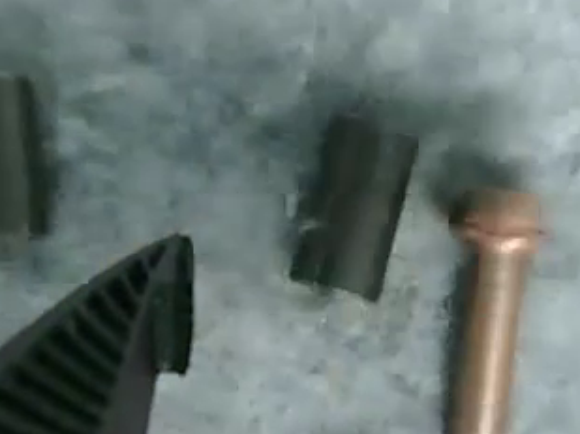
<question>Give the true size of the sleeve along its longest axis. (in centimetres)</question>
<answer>3.6</answer>
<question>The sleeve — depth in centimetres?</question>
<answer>15.7</answer>
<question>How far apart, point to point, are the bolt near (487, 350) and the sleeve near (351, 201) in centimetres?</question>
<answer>3.5</answer>
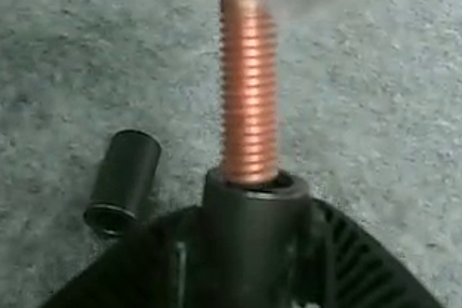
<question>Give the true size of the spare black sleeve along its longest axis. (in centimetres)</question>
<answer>3.7</answer>
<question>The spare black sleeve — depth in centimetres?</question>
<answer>21.1</answer>
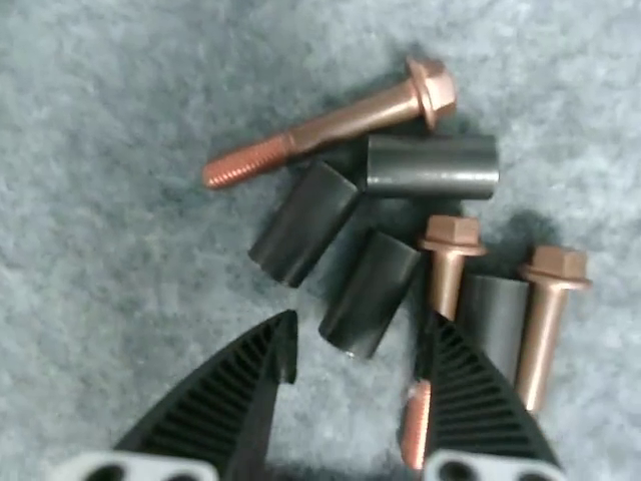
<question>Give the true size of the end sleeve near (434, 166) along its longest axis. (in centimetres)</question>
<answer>3.3</answer>
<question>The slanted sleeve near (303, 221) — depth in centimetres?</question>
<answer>12.1</answer>
